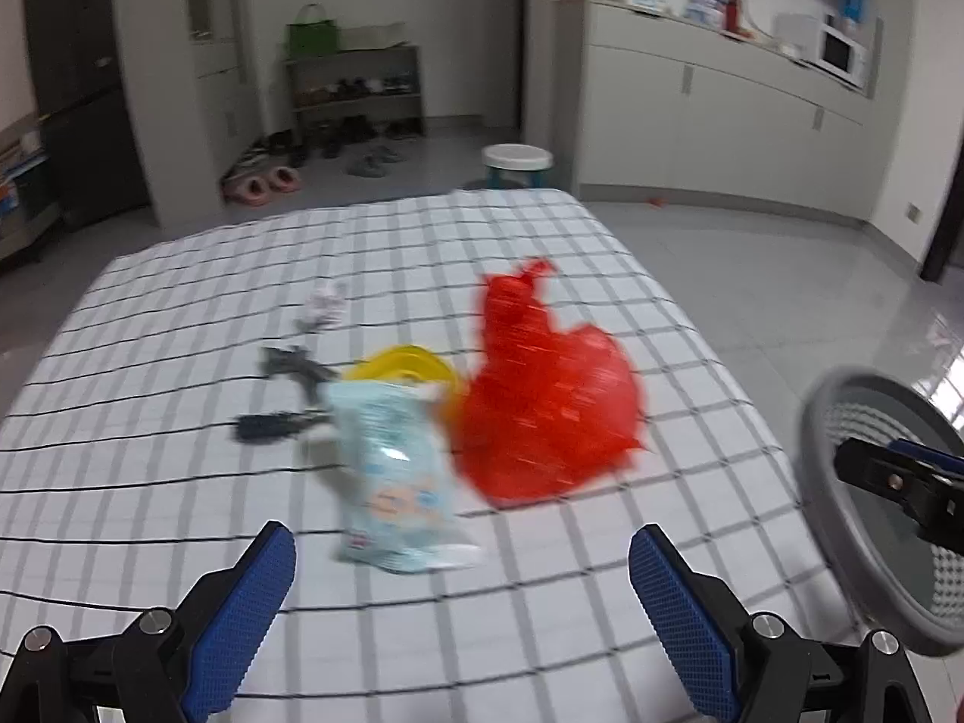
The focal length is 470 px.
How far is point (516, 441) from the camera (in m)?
0.25
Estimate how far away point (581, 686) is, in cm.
18.4
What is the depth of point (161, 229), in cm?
175.5
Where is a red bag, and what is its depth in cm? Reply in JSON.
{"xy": [553, 409], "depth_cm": 24.4}
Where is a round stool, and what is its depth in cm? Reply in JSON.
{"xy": [528, 160], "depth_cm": 149.1}
